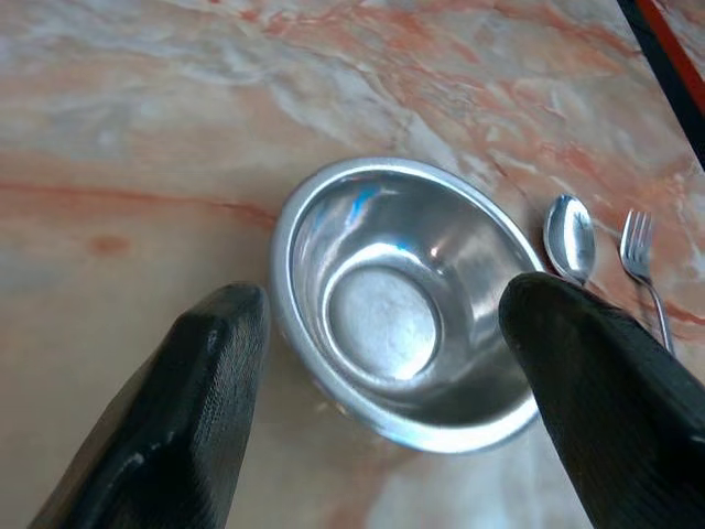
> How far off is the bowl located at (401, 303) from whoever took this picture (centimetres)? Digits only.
21.5
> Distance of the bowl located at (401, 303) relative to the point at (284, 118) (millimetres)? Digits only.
126
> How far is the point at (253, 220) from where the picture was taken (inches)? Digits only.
8.3
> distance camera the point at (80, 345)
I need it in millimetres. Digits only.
159
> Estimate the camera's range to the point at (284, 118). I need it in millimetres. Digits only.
254
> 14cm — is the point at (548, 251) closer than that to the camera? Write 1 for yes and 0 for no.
0
